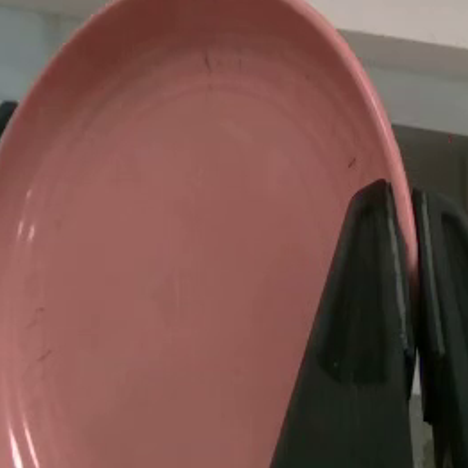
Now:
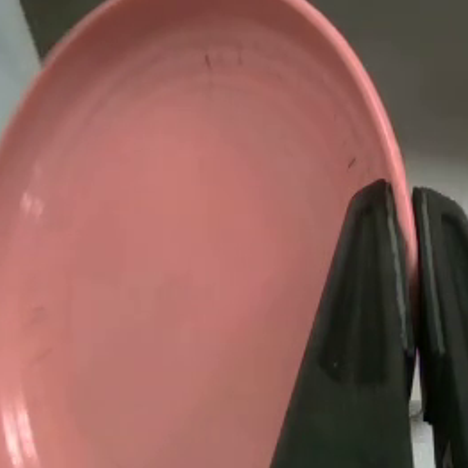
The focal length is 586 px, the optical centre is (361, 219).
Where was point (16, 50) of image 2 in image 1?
hidden
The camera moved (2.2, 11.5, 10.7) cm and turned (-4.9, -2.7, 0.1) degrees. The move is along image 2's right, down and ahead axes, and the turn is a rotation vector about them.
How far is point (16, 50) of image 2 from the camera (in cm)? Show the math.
Match in image 1: hidden, so can't triangulate
Estimated depth ≈ 41.5 cm
